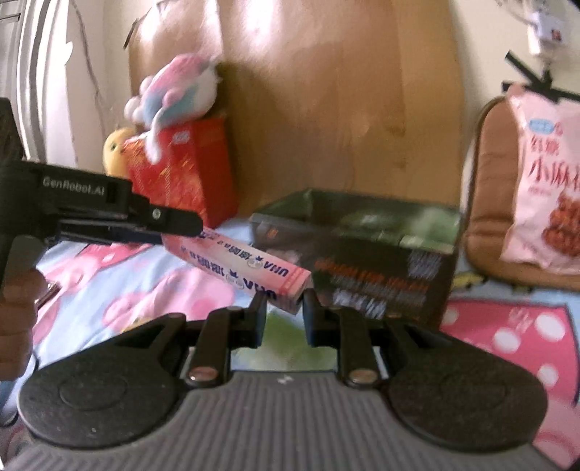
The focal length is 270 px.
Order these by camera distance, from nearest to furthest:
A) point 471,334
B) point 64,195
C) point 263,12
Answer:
1. point 64,195
2. point 471,334
3. point 263,12

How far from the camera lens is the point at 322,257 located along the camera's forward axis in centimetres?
23.2

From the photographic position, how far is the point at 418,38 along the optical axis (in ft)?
0.90

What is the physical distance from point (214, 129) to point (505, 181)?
49.6 cm

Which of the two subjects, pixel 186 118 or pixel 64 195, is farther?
pixel 186 118

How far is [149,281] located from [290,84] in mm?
376

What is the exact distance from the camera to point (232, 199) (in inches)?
21.10

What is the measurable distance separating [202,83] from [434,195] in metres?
0.43

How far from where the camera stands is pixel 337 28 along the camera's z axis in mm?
322

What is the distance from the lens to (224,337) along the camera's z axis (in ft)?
0.24

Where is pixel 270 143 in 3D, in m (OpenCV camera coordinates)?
(-0.023, -0.162, 0.474)

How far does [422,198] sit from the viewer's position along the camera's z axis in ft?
1.30

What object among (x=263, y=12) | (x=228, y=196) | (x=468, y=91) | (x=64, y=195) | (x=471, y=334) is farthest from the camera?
(x=228, y=196)

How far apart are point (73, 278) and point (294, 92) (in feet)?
1.57

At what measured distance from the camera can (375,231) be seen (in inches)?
12.66

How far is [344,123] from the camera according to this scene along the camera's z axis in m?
0.40

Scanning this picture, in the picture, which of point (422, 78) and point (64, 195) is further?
point (422, 78)

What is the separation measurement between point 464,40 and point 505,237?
308 mm

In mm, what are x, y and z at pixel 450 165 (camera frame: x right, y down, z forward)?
(255, -104, 349)

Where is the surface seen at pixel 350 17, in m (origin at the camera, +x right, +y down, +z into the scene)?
(0.102, -0.327, 0.304)

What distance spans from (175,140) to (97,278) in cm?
26.2

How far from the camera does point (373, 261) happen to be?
0.20 meters

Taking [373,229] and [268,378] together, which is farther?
[373,229]
